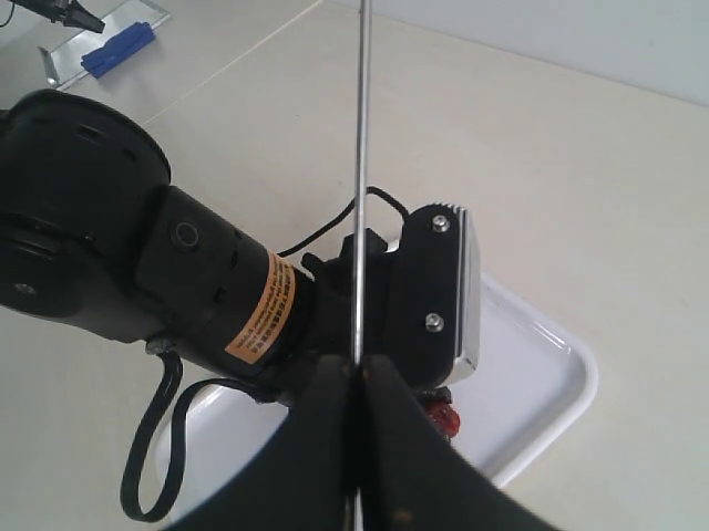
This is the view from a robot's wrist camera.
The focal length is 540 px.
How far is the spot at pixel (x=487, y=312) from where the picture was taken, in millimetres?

373 millimetres

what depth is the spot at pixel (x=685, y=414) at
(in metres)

0.286 metres

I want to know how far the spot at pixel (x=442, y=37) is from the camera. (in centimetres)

64.2 centimetres

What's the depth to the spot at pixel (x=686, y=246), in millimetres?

347 millimetres

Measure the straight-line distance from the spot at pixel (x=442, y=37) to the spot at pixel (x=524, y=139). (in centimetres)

23.2 centimetres

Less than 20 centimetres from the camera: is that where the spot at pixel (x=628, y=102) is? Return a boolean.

False

